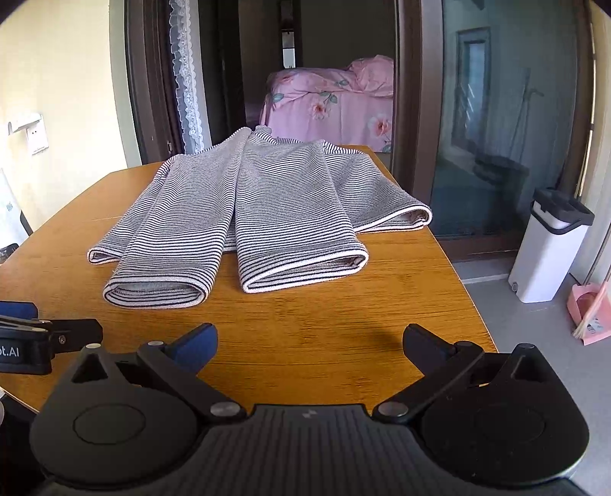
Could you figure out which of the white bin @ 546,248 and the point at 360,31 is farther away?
the point at 360,31

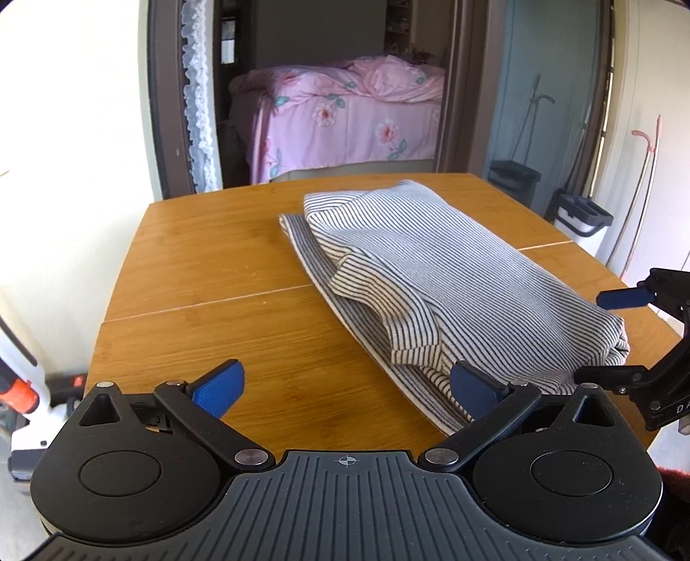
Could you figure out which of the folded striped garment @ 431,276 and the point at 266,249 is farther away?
the point at 266,249

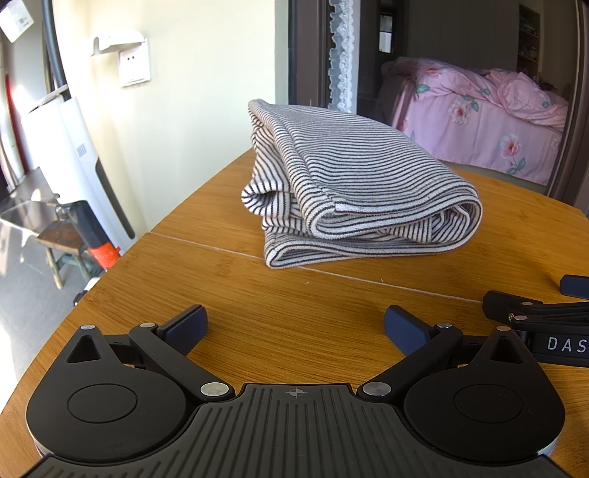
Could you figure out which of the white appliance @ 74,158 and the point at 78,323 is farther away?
the white appliance @ 74,158

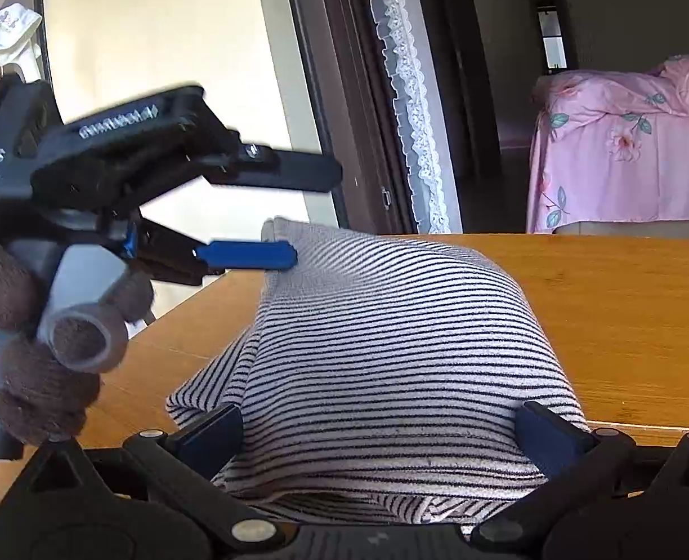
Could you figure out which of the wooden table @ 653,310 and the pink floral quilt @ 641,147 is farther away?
the pink floral quilt

